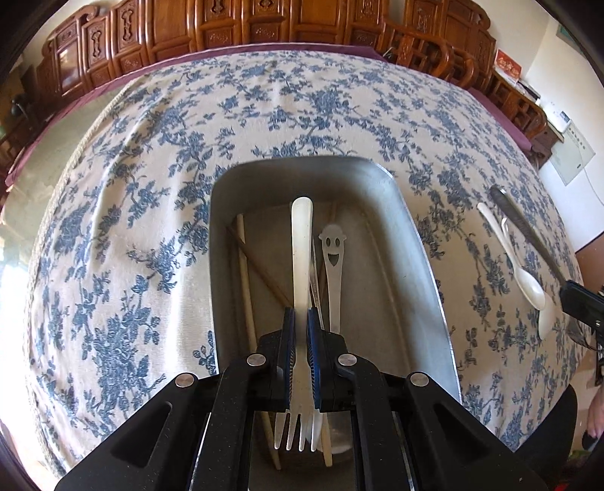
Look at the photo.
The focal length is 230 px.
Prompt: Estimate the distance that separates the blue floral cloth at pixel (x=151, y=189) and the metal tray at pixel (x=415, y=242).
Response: Around 9.4 in, point to point.

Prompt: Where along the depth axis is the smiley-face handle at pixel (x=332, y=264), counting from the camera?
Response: Roughly 6.6 in from the viewpoint.

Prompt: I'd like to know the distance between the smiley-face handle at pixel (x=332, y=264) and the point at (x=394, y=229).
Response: The distance is about 2.0 in.

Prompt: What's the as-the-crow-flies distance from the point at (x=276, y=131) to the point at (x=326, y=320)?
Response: My estimate is 8.3 in.

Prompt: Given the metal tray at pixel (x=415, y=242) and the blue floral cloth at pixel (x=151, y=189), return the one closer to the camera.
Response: It looks like the metal tray is nearer.

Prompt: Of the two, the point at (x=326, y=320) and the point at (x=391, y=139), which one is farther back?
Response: Farther: the point at (x=391, y=139)

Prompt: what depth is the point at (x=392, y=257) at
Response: Somewhere near 6.5 in.

